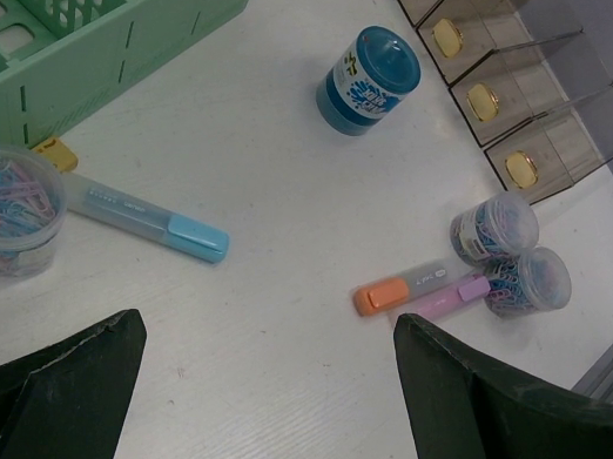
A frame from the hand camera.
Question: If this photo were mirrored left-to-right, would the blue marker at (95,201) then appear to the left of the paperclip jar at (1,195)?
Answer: yes

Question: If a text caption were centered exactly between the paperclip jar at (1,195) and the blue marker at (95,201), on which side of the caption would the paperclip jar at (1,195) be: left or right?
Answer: left

